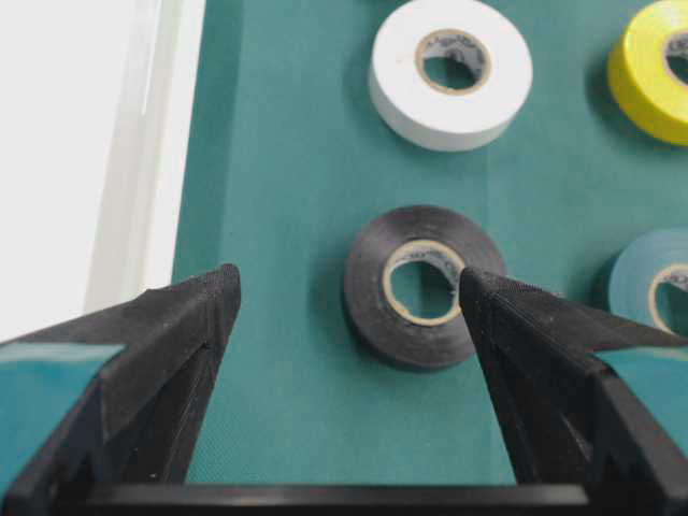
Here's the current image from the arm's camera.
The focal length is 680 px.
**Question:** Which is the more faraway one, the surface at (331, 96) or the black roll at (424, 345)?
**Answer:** I'd go with the surface at (331, 96).

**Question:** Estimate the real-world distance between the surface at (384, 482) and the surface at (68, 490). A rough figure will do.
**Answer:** Estimated: 0.20 metres.

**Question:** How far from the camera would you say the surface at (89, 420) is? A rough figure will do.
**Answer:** 0.09 metres from the camera.

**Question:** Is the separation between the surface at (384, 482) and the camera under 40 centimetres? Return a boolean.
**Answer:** True

